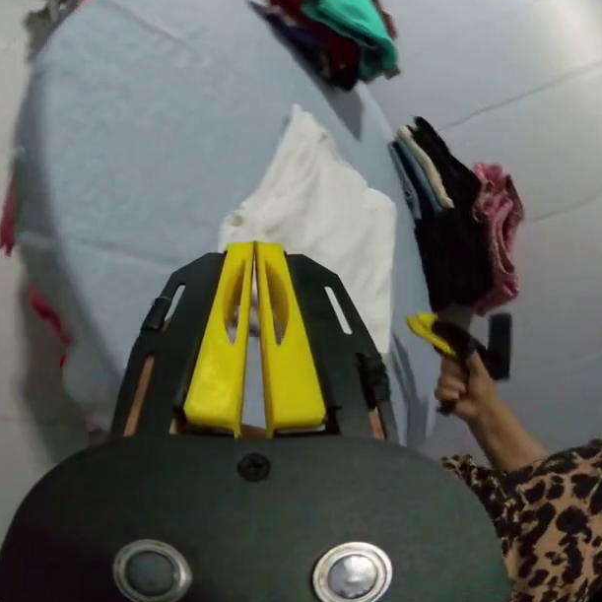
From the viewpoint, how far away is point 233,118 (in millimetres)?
255

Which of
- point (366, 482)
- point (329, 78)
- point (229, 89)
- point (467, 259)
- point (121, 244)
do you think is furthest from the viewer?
point (467, 259)

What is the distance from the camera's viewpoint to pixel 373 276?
1.440 feet

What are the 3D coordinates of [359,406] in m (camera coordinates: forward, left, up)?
(0.071, -0.016, -0.028)

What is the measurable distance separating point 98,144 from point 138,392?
0.593ft

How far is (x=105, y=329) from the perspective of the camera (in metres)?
0.140

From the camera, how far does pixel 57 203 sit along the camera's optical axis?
11.8cm

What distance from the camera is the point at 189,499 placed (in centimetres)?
4.4

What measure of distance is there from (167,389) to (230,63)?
391 mm

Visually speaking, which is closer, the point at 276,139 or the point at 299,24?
the point at 276,139

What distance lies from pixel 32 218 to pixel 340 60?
66.8cm

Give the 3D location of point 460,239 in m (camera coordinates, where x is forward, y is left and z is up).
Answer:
(0.724, -0.461, 0.154)

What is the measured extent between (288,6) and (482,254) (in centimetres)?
79.4

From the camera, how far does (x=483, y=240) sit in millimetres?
711

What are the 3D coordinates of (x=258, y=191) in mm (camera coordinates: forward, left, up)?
(250, 39, 104)

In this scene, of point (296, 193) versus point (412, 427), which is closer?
point (296, 193)

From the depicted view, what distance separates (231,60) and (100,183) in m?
0.279

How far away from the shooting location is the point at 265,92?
1.043 feet

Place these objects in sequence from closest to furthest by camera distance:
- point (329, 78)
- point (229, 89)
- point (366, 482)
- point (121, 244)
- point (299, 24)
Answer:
1. point (366, 482)
2. point (121, 244)
3. point (229, 89)
4. point (299, 24)
5. point (329, 78)

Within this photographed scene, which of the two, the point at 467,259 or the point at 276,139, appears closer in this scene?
the point at 276,139

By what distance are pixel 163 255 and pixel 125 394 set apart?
13.7 centimetres

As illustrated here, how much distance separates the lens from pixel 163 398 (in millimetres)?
63

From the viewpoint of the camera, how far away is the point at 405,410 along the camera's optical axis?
0.490 metres
